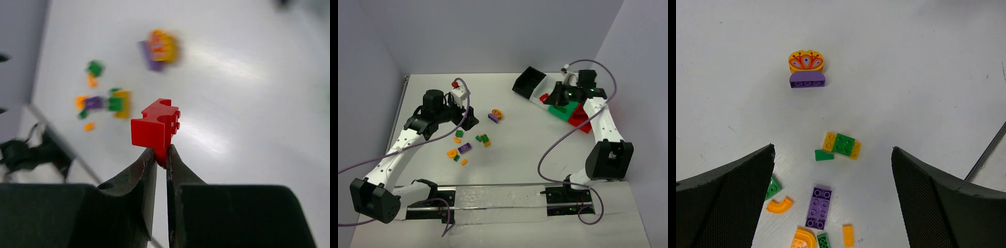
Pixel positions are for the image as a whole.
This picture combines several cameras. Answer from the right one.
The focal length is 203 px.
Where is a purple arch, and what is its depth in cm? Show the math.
Position in the image: (808, 79)
Opposite edges: (789, 80), (825, 78)
Span in the image = sqrt((825 - 789)**2 + (80 - 78)**2) = 36 px
Real span ~ 6.4 cm
Depth = focal length * real span / span in the image = 203 * 6.4 / 36 = 36.1 cm
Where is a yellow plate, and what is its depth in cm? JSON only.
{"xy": [828, 140], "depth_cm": 35.4}
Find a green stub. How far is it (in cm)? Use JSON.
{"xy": [823, 240], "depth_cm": 33.1}
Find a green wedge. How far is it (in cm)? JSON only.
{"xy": [823, 155], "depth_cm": 35.0}
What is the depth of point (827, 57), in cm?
40.1
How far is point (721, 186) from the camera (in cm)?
8.4
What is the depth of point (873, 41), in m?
0.42
